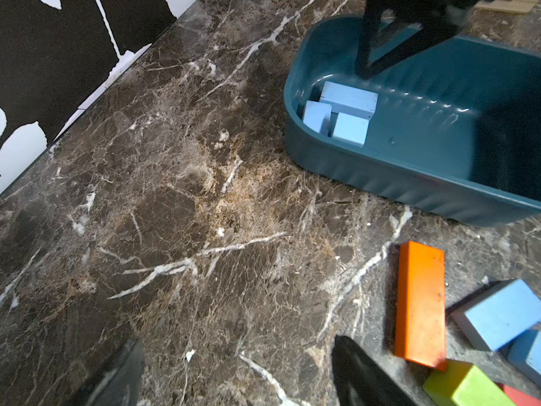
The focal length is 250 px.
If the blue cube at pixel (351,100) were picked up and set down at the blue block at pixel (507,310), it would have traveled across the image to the right.
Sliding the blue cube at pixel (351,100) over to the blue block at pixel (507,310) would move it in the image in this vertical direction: down.
